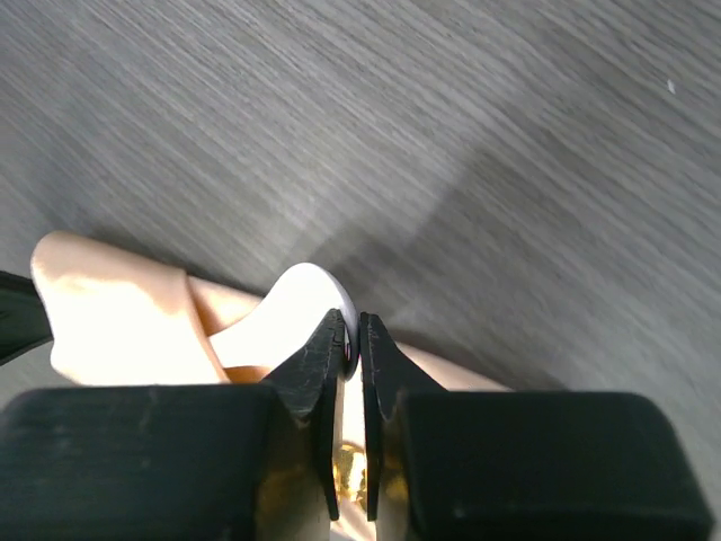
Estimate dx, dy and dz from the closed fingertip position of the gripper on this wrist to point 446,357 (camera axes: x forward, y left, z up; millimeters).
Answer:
(24, -36, -16)

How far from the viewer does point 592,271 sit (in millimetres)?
145

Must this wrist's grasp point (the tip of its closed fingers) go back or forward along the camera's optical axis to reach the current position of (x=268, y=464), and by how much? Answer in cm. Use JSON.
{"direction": "back", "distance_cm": 10.5}

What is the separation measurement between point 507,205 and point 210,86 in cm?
12.9

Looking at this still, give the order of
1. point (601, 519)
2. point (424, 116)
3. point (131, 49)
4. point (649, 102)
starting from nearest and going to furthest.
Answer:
1. point (601, 519)
2. point (649, 102)
3. point (424, 116)
4. point (131, 49)

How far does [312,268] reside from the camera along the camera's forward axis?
0.534 ft

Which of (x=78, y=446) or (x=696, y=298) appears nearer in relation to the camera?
(x=78, y=446)

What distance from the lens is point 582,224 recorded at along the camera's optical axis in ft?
0.469

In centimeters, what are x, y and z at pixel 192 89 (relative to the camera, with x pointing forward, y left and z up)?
(18.5, 7.2, 7.6)

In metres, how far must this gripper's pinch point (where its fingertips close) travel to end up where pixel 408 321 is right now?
0.033

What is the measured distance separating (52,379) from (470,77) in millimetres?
300

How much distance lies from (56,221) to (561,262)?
0.826 ft

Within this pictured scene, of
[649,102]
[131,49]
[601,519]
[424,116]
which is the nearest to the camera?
[601,519]

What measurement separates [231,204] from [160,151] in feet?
0.143

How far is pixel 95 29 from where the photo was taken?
0.196 metres

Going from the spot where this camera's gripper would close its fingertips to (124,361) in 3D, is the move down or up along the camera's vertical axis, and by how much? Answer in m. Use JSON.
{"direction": "down", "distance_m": 0.026}

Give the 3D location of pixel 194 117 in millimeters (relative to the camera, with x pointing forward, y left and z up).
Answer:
(188, 72, 65)

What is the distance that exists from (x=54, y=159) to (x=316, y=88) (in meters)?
0.156

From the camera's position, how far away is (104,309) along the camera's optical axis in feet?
0.678

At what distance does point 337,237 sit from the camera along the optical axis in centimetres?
17.7

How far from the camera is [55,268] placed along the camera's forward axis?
0.681 ft

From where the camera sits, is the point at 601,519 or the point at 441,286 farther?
the point at 441,286

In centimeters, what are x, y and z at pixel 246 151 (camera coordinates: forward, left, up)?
(18.3, 4.8, 4.9)

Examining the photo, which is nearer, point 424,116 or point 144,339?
point 424,116

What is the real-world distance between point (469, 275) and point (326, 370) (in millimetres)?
85

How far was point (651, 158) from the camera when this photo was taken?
13.1 cm

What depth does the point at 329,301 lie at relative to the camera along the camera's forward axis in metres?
0.160
